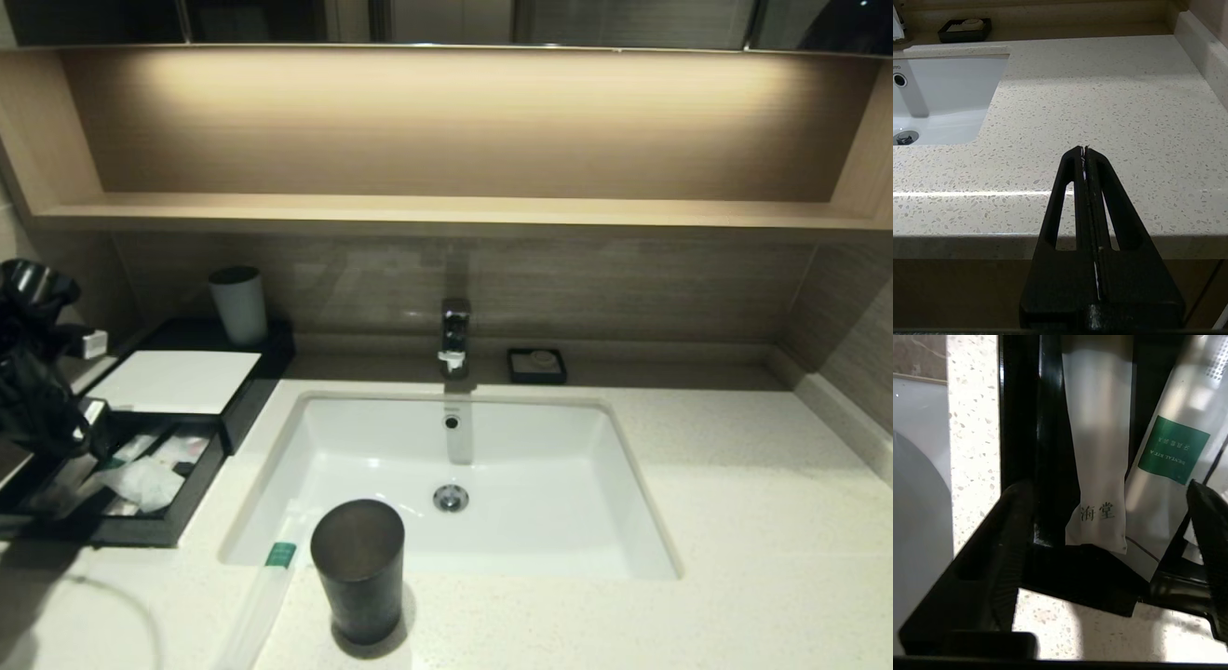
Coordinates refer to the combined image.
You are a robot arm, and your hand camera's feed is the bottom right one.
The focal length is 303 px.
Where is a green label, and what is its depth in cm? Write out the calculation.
Location: (1175, 451)
Edge pixels: (1162, 476), (1183, 425)
Span in pixels = √((1183 − 1162)² + (476 − 425)²) = 55 px
Real span ≈ 2.7 cm
Distance = focal length × real span ÷ span in pixels = 303 × 2.7 ÷ 55 = 14.9 cm
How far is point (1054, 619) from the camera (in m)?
0.24
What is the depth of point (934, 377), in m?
0.49
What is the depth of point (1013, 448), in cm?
16.1
